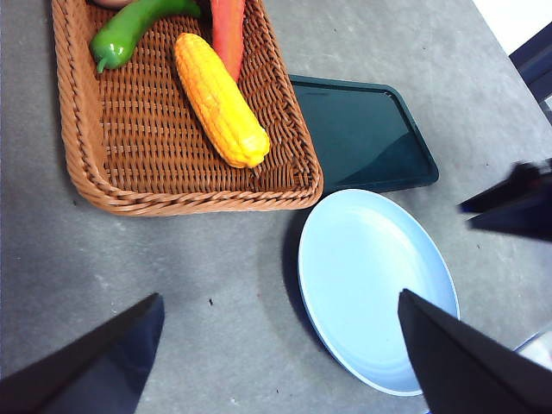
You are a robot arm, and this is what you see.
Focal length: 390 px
The vertical direction in the picture that takes the green pepper near [129, 30] to the brown woven wicker basket near [82, 128] is down.
Side of the green pepper near [129, 30] the gripper is on (as seen in the image): right
As viewed by the camera, the gripper fingers sit, relative to the brown woven wicker basket near [82, 128], on the right.
